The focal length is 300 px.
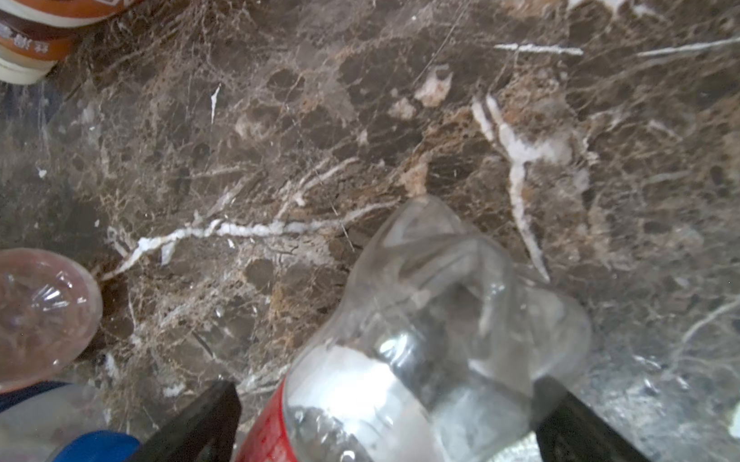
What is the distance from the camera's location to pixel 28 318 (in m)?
0.144

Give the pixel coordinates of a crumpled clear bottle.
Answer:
(443, 290)

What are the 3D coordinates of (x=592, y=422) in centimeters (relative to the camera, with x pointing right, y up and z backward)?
(5.1, -4.1, -6.9)

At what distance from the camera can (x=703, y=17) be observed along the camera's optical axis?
9.2 cm

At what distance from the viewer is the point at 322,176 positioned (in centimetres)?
13.8

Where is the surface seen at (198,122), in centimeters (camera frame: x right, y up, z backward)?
(-8.8, 5.3, -15.9)

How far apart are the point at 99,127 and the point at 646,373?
28.3 centimetres

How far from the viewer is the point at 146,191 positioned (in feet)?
0.564

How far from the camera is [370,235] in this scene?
13.1 cm

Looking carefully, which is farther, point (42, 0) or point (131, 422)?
point (131, 422)

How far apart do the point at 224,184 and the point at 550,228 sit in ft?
0.483

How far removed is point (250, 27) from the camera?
148 millimetres

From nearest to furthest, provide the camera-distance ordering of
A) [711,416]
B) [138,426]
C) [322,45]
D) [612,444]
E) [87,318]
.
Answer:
1. [612,444]
2. [711,416]
3. [322,45]
4. [87,318]
5. [138,426]

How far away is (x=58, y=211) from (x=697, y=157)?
1.032 feet

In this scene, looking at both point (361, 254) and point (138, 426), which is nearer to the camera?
point (361, 254)

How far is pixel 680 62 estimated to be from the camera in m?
0.094

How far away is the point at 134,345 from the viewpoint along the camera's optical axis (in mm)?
178

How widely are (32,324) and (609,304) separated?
0.238 metres
